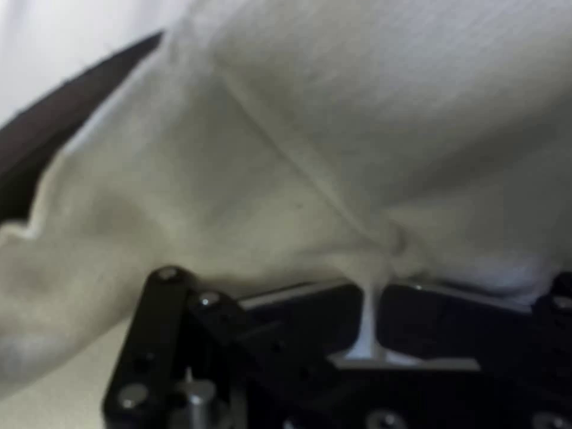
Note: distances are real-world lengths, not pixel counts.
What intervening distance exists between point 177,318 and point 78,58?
0.09 meters

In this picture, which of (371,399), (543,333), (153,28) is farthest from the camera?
(153,28)

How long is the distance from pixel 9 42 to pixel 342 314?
12.8 centimetres

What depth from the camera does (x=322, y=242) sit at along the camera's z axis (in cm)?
12.8

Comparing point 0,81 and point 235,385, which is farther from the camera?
point 0,81

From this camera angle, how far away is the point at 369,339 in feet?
0.32

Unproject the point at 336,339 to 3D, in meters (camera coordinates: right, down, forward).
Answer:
(0.011, 0.028, 0.097)

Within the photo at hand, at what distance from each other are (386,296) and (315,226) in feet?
0.10

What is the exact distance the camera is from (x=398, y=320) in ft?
0.38

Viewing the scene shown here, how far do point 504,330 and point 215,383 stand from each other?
74mm

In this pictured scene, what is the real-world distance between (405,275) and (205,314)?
2.43 inches

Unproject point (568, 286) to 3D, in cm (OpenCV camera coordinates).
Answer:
(7.5, 1.9, 12.0)

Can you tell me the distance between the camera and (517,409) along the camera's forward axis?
0.08m

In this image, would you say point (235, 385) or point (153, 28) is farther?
point (153, 28)

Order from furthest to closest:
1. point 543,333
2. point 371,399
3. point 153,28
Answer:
point 153,28
point 543,333
point 371,399

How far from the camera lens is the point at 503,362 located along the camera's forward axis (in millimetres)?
110

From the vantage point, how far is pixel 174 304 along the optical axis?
111 mm

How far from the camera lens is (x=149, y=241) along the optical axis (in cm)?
12.3

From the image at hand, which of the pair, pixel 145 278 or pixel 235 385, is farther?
pixel 145 278

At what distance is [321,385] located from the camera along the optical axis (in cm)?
9.1

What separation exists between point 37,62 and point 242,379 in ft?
0.37

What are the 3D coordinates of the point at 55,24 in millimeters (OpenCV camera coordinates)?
(-70, -58, 130)

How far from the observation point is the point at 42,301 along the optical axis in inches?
4.67
